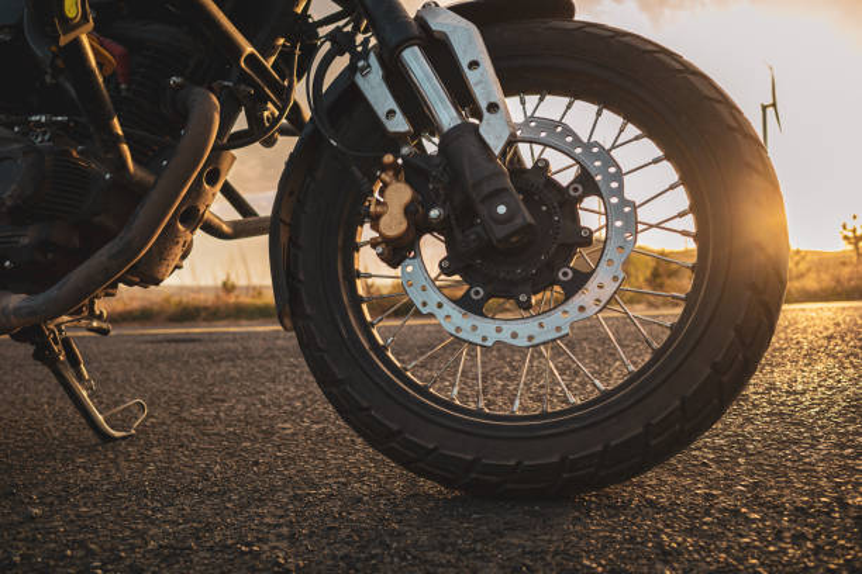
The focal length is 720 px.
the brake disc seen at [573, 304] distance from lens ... 89.2 centimeters
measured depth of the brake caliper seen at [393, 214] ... 90.1 centimeters
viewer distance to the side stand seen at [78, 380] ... 127.4 centimeters
